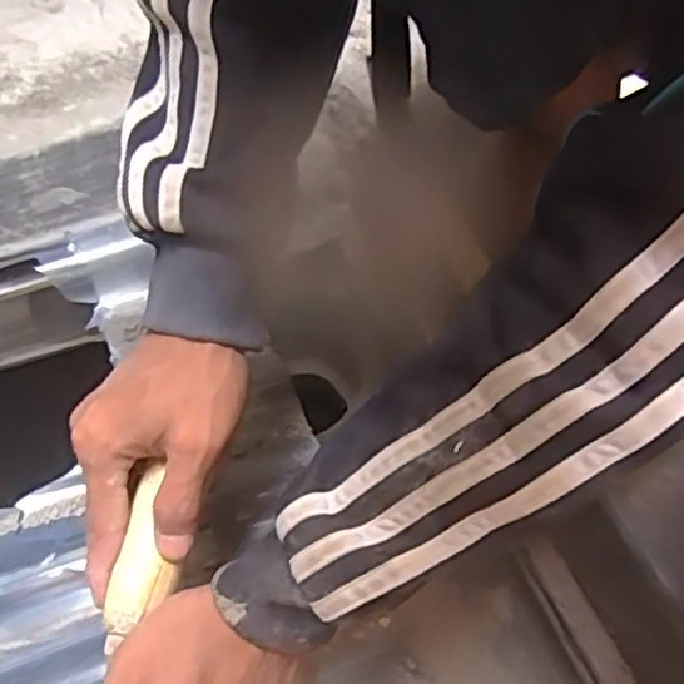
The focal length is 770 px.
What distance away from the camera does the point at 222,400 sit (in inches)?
13.85

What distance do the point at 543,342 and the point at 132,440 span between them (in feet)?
0.615

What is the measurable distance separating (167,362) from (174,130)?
0.349 feet

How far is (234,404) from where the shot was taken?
0.354 meters

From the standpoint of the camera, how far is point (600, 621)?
15.76 inches

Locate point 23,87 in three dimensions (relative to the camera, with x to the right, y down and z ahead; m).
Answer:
(-0.223, -0.175, 0.594)

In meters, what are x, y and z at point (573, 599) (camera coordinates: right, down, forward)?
(0.132, 0.147, 0.412)

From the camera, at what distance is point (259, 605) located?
0.320 m

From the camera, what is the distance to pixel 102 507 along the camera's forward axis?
0.353 m

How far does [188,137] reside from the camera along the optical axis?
36.5 cm

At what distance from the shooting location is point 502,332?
10.96 inches

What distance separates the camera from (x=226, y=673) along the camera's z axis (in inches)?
12.63

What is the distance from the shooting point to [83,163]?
584mm

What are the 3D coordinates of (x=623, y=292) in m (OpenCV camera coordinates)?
(0.092, -0.014, 0.247)
